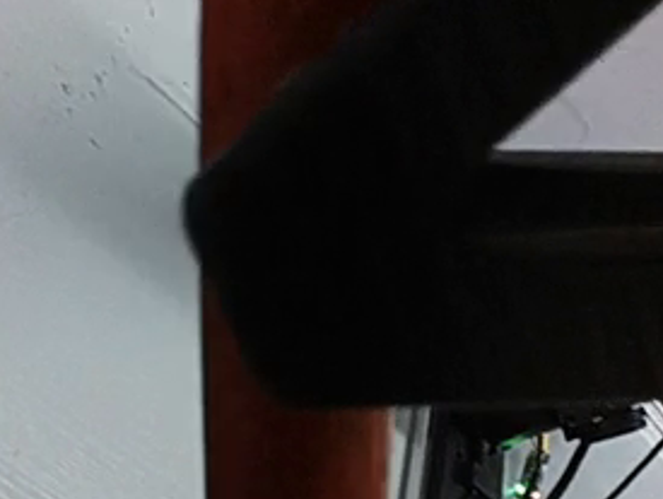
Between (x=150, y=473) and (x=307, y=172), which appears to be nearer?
(x=307, y=172)

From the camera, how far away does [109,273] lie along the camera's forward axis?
387mm

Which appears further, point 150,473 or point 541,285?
point 150,473

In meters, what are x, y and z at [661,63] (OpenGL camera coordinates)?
(0.238, 0.134, -0.551)

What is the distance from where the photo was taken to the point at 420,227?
46 millimetres

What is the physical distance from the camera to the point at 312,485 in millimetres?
60

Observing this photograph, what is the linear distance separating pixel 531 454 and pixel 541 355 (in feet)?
1.90

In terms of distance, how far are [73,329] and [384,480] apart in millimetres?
318

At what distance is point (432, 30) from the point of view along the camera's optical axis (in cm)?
4.3

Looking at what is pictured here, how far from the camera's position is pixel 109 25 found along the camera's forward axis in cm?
45.6

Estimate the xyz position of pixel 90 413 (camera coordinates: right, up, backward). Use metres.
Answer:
(-0.106, -0.072, -0.346)

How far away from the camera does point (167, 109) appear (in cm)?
46.8

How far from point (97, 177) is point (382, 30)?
1.252ft

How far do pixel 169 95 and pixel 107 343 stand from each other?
17.0 cm

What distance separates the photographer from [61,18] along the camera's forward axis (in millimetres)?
428

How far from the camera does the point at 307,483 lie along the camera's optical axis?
60 mm

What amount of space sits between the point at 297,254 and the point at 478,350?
0.01 metres

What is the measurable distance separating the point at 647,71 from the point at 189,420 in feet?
1.32

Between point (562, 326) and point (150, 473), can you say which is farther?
point (150, 473)

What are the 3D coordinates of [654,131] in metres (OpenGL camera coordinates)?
(0.247, 0.091, -0.592)

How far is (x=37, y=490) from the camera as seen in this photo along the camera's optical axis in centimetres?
31.1
